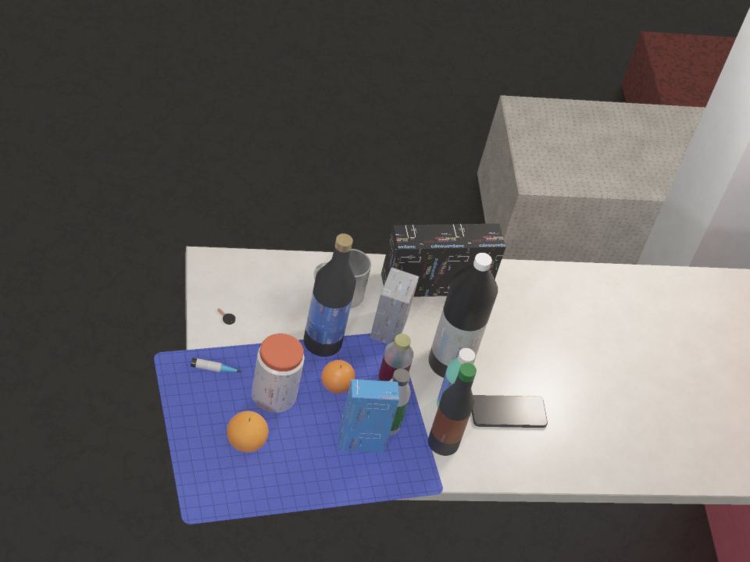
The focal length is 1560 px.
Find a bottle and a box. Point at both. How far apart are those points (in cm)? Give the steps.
Bottle: pixel (453, 413), depth ≈ 278.7 cm
Box: pixel (441, 252), depth ≈ 302.6 cm
Gap across the image ≈ 29.3 cm
Depth gap = 302.6 - 278.7 = 23.9 cm
Straight-line distance = sqrt(gap across the image^2 + depth gap^2) = sqrt(29.3^2 + 23.9^2) = 37.8 cm
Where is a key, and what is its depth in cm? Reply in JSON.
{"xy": [227, 317], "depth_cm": 301.4}
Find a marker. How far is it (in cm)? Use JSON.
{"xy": [212, 366], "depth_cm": 291.9}
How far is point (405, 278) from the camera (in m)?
2.971
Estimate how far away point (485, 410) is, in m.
2.963
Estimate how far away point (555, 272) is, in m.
3.226
